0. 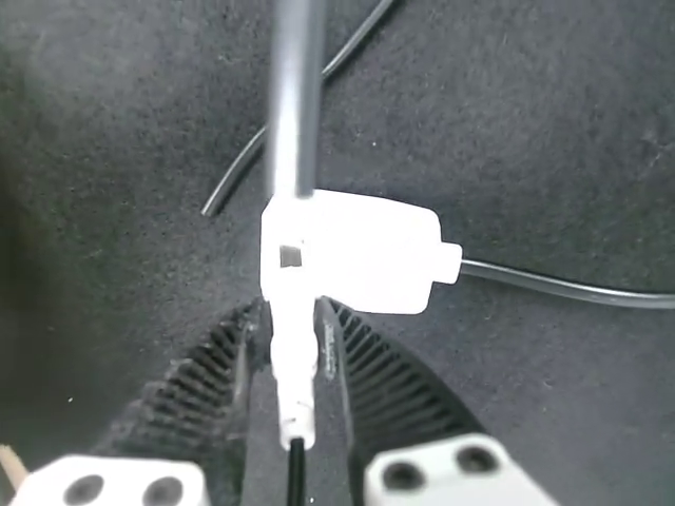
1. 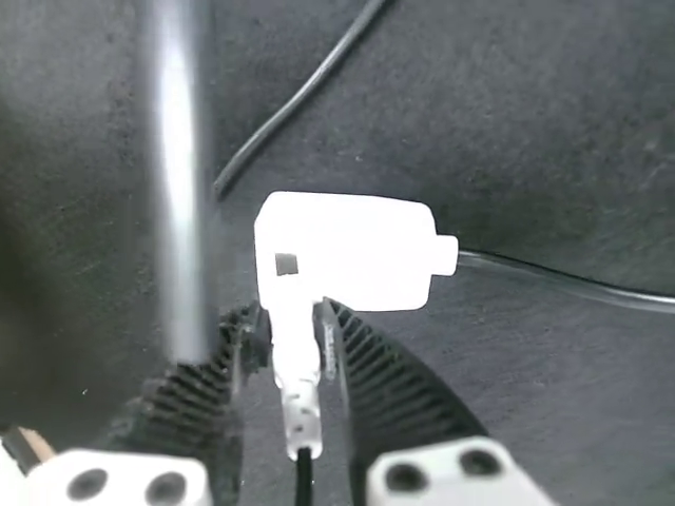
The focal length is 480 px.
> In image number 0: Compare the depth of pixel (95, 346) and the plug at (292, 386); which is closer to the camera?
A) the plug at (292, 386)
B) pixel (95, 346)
A)
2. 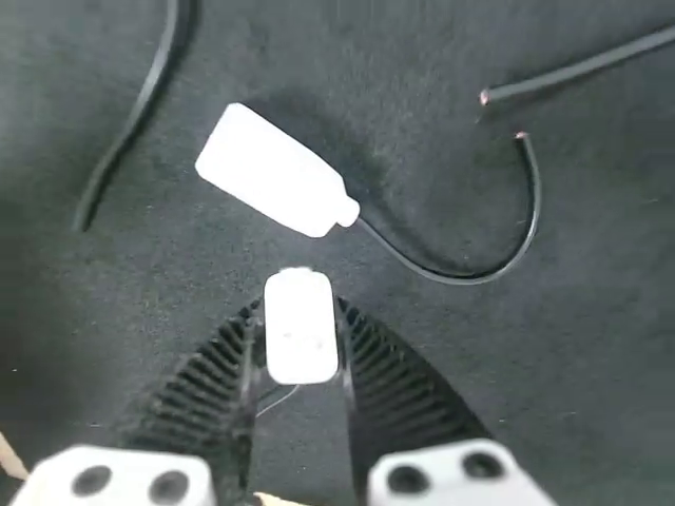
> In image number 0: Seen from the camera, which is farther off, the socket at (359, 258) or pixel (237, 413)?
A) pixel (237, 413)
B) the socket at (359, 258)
B)
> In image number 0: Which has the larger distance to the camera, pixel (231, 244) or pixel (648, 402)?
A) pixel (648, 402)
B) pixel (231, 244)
A)
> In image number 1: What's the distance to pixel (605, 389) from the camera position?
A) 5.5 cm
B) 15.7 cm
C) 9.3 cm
B)
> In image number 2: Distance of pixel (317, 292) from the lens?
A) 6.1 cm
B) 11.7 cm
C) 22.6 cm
B)
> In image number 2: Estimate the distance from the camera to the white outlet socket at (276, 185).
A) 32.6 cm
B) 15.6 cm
B)
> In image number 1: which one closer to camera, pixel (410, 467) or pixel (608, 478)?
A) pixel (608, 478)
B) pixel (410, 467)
B)
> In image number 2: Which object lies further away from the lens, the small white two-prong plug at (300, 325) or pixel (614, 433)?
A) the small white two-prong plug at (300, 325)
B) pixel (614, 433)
B)
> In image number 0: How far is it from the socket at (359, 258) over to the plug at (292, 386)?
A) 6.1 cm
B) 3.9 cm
B)
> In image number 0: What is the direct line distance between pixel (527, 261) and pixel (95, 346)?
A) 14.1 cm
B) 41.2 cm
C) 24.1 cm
A)
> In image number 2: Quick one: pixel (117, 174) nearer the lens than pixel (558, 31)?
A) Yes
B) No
B)
